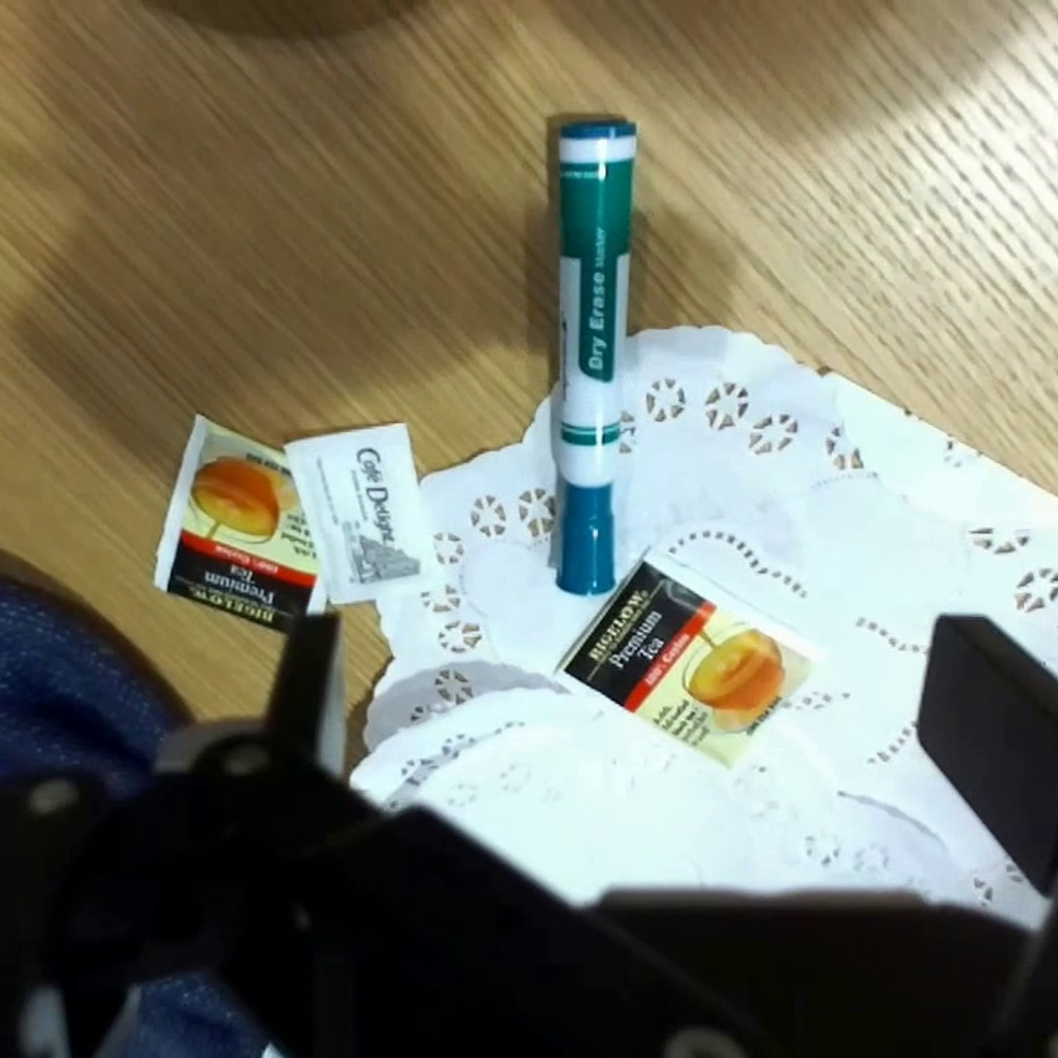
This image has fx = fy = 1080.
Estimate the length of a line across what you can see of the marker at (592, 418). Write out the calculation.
Physical size ≈ 13.4 cm
Edges: (590, 594), (597, 121)
Size in the image = √((597 − 590)² + (594 − 121)²) = 473 px
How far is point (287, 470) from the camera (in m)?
0.34
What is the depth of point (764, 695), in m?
0.34
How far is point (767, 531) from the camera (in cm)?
31.6
